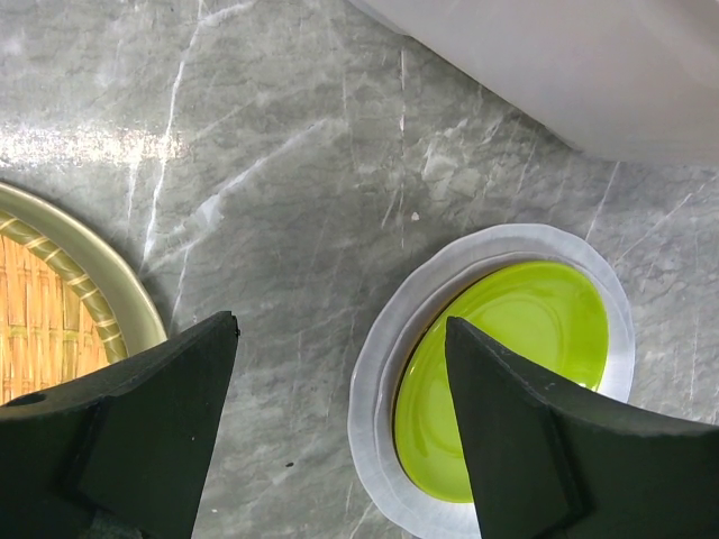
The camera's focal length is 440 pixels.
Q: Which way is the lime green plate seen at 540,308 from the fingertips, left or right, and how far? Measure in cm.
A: right: 11.1
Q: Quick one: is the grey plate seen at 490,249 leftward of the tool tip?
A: no
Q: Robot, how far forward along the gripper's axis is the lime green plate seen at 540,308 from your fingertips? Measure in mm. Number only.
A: 66
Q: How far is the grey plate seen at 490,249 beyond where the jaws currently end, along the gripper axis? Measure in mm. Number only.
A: 87
